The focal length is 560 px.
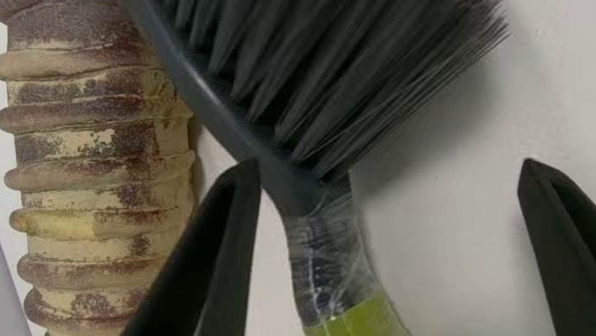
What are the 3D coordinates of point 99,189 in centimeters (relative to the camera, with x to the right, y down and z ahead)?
(-6.3, 0.7, 18.8)

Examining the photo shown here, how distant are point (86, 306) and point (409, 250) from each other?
0.109 meters

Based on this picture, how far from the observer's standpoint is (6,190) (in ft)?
0.941

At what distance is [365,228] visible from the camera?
179mm

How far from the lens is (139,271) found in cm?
19.0

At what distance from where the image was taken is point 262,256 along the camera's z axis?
0.202 metres

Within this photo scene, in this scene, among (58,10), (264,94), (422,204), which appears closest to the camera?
(264,94)

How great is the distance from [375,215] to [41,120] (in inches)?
4.40

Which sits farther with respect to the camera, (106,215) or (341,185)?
(106,215)

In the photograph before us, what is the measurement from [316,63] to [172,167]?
0.260 ft

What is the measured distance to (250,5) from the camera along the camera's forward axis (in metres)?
0.136

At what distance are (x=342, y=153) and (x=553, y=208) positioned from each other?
0.057 metres

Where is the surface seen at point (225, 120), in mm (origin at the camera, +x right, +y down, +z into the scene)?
(-19, -12, 151)

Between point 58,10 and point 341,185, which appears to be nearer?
point 341,185

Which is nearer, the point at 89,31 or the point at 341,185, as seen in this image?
the point at 341,185

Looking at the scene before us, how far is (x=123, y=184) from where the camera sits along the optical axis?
0.188 m

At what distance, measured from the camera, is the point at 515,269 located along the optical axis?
0.501ft

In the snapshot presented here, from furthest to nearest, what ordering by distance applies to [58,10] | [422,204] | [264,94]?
[58,10] → [422,204] → [264,94]

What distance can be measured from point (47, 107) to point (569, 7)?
0.521ft

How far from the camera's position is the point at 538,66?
0.146 metres

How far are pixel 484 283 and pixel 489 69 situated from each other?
0.061 metres

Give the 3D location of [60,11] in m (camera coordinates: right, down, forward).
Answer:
(-0.075, -0.049, 0.189)

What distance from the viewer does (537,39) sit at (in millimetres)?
145
